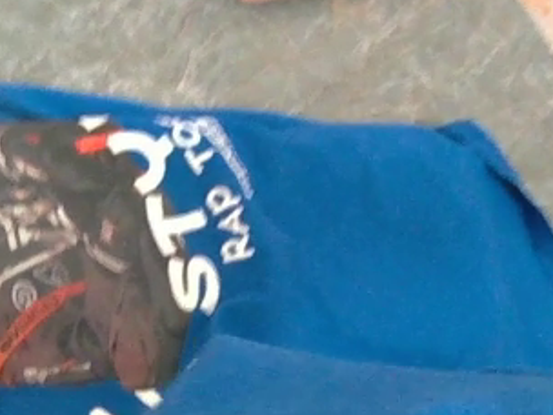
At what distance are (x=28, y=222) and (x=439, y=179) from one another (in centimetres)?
24.1

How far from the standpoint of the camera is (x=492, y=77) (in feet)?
1.825

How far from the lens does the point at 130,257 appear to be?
1.048ft

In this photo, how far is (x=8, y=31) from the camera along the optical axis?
375 millimetres

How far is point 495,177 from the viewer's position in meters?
0.460

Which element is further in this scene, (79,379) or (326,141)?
(326,141)

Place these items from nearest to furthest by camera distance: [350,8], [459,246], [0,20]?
[0,20]
[459,246]
[350,8]

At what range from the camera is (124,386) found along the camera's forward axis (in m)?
0.295

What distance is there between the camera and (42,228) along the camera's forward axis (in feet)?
0.991

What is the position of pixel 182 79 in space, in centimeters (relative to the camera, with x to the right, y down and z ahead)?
(-5.3, -7.2, 41.4)

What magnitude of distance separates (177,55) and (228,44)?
0.037 metres

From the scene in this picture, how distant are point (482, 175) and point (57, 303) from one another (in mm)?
279

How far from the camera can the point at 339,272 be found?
0.376 m

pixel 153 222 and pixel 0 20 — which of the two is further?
pixel 0 20

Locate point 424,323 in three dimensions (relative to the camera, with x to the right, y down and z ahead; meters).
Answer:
(0.080, 0.063, 0.385)

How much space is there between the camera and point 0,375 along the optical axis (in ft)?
0.883

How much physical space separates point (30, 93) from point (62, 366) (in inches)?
5.40

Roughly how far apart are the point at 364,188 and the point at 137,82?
13.8 centimetres

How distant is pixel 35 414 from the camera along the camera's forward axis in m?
0.271

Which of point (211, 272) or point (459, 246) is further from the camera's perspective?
point (459, 246)

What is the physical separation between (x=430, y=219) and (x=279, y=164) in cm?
9.7

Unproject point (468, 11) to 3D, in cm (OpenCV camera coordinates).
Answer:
(15.1, -15.3, 58.2)

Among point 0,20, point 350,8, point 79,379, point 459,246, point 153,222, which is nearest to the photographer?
point 79,379
